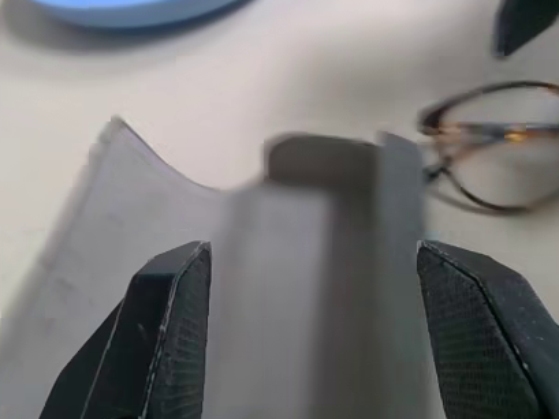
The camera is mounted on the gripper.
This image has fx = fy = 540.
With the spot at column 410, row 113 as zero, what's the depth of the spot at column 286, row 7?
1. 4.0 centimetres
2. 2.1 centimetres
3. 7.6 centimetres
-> 3
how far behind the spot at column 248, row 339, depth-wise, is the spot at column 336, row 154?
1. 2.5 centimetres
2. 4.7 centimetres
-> 2
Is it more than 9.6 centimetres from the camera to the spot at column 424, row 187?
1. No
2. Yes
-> 2
